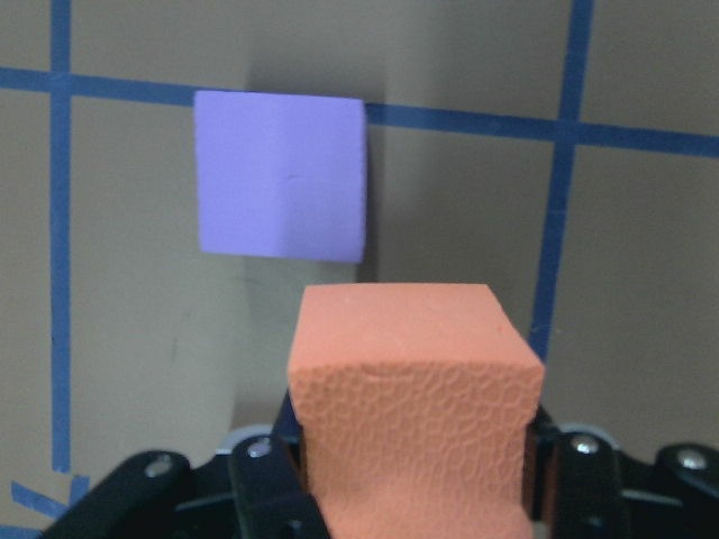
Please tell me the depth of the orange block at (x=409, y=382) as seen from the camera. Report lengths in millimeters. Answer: The orange block at (x=409, y=382) appears at a camera distance of 119mm.
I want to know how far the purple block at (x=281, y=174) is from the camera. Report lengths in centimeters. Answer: The purple block at (x=281, y=174) has a depth from the camera of 19.9cm.
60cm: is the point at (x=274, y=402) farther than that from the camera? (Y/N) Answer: N
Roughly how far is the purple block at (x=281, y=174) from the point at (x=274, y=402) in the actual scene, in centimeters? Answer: Measured in 3D, the distance from the purple block at (x=281, y=174) to the point at (x=274, y=402) is 11.7cm.
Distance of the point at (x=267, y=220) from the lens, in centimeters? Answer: The range from the camera to the point at (x=267, y=220) is 20.3cm.
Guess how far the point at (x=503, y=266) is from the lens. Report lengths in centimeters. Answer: The point at (x=503, y=266) sits 24.5cm from the camera.
